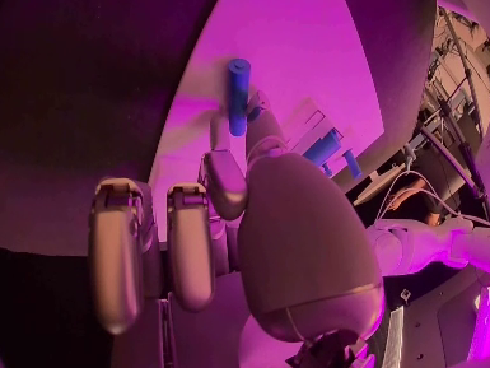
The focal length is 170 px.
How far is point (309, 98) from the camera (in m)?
0.156
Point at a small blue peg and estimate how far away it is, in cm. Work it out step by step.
Pixel: (238, 94)
Edge pixels: (236, 135), (239, 59)
Apparent size = √((239 − 236)² + (135 − 59)²) = 76 px
True size ≈ 4.9 cm
Distance from the camera = focal length × true size / apparent size = 170 × 4.9 / 76 = 11.0 cm
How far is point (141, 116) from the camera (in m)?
0.106
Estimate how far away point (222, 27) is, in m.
0.084
